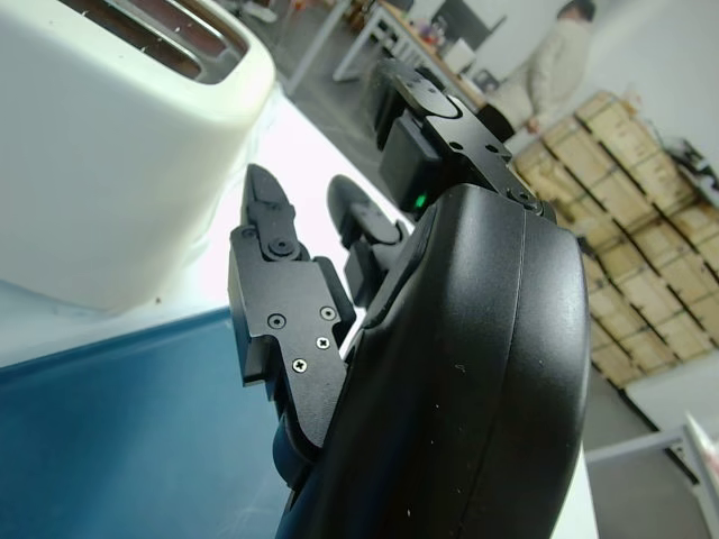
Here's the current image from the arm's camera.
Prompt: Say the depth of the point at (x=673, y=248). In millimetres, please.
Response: 2442

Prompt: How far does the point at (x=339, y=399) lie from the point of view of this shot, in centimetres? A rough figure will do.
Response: 6

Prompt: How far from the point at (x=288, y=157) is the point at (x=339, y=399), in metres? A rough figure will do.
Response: 0.44

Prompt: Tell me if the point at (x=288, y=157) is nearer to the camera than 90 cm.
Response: Yes

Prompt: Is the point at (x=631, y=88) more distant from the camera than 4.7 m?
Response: No

